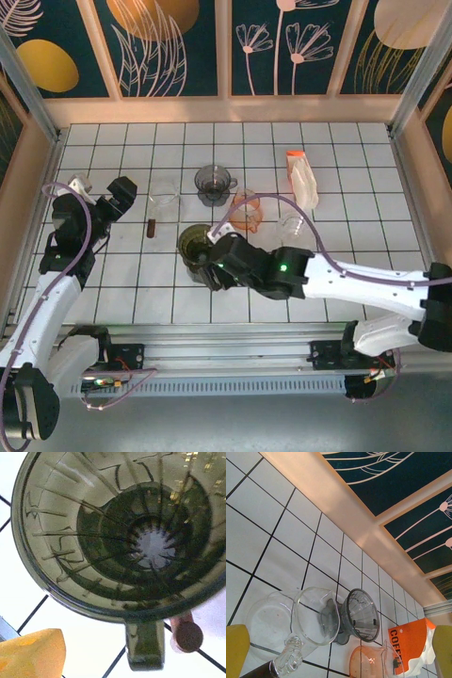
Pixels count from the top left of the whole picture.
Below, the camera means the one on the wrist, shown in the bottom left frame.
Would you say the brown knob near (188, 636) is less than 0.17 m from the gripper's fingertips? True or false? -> True
